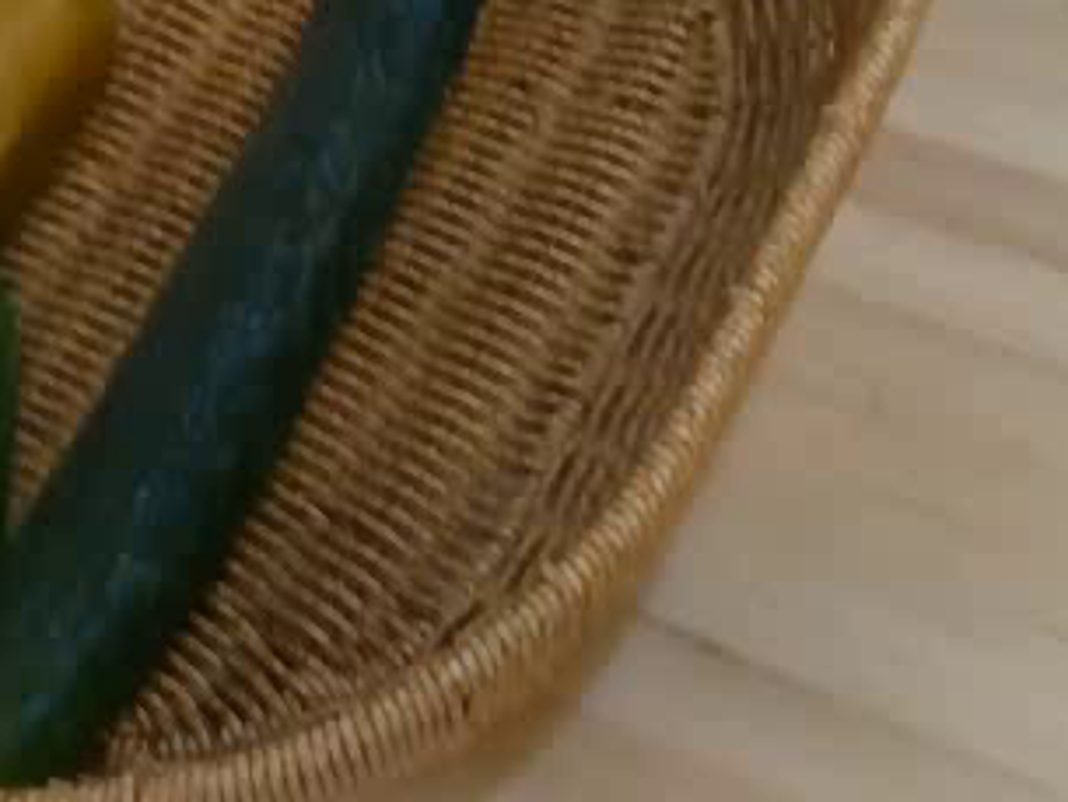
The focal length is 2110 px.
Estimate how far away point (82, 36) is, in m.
0.49
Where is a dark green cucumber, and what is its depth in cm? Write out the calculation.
Position in the image: (124, 541)
Opposite edges: (210, 210), (354, 289)
Size in the image = √((354 - 210)² + (289 - 210)²) = 164 px
True size ≈ 3.5 cm
Depth = focal length × true size / size in the image = 2110 × 3.5 / 164 = 45.0 cm
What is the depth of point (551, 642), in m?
0.38
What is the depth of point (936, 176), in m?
0.51
